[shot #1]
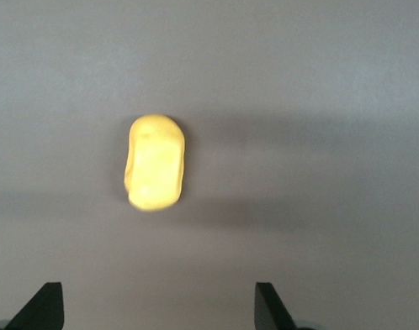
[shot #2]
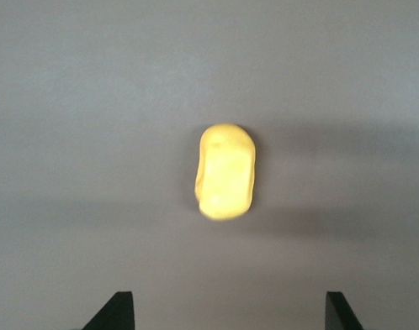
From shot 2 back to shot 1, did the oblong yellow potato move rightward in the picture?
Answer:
no
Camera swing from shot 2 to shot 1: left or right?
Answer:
right
